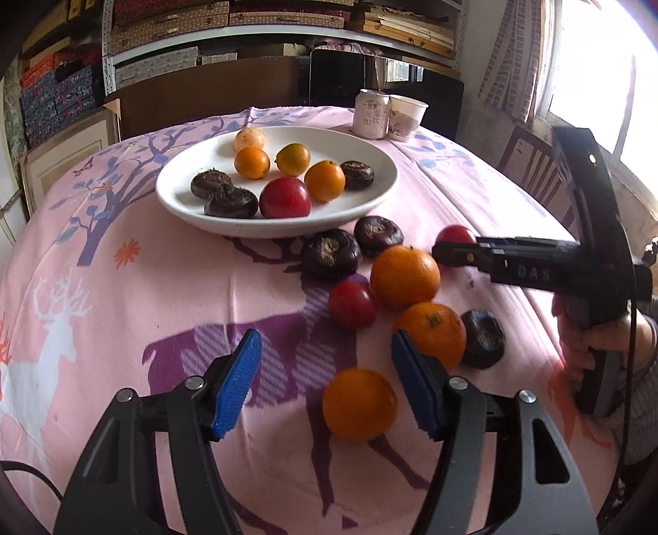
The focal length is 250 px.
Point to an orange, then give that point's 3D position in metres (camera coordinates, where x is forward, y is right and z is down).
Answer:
[359,404], at (0.097, 0.014, 0.057)

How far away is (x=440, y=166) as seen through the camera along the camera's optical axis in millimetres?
352

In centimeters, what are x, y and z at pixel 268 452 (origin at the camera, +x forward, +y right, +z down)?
(10.2, -2.9, 9.2)

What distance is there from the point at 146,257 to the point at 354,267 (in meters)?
0.174

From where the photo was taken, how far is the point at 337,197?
0.792ft

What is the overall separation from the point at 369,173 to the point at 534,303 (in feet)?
0.702

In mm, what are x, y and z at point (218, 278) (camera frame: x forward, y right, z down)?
(173, -79, 6)

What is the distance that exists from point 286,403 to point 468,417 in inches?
3.82

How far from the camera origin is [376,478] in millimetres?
96

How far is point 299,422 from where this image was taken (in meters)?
0.115

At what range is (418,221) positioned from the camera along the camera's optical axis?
0.247 meters

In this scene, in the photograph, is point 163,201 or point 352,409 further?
point 163,201

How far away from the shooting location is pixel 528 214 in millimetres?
288

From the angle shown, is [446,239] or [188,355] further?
[446,239]

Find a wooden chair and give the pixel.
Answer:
(534, 164)

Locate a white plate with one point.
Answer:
(370, 197)

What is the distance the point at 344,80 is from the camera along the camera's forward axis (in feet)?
2.959

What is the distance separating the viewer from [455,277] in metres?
0.197

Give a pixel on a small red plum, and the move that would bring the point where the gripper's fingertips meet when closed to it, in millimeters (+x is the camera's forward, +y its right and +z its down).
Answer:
[351,304], offset (15, 15, -15)

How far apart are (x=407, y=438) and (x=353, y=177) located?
22.7 cm

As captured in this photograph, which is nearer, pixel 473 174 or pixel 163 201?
pixel 163 201
